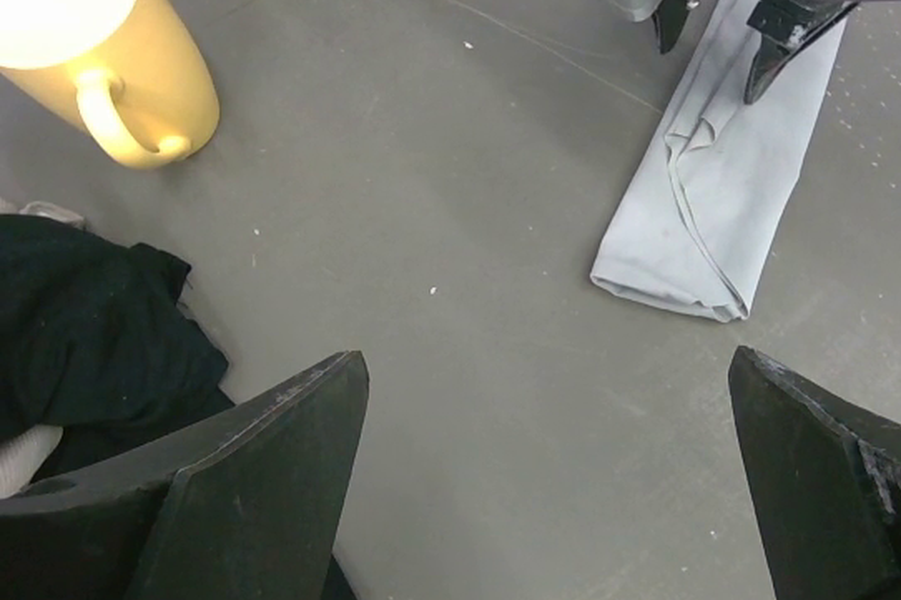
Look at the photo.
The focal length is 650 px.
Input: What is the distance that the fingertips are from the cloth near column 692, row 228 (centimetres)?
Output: About 22.3 cm
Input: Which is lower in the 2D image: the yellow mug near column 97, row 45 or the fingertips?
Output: The fingertips
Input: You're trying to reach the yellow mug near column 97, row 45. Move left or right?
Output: Left
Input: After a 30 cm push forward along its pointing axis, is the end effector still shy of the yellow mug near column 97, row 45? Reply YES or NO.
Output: NO
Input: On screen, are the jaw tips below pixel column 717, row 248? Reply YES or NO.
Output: YES
